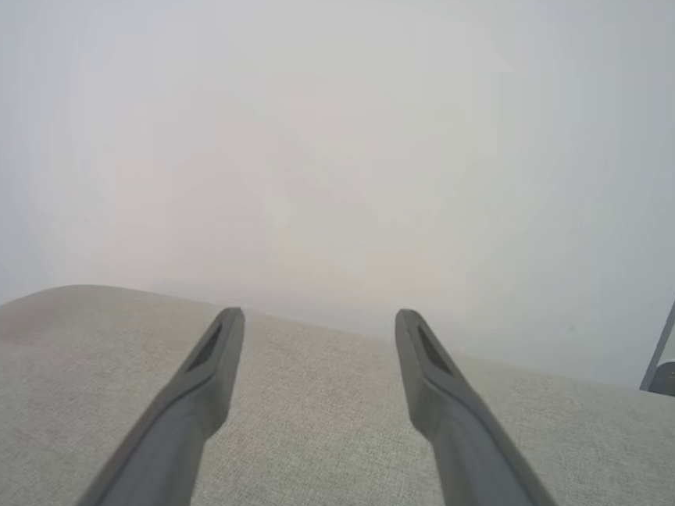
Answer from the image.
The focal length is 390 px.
* **pixel 251,298 vs pixel 405,456 farther:** Pixel 251,298.
* **pixel 433,367 vs pixel 408,258 farther:** Pixel 408,258.
* **pixel 640,276 vs pixel 285,423 farther:** Pixel 640,276.
* **depth of pixel 87,162:** 0.73m.
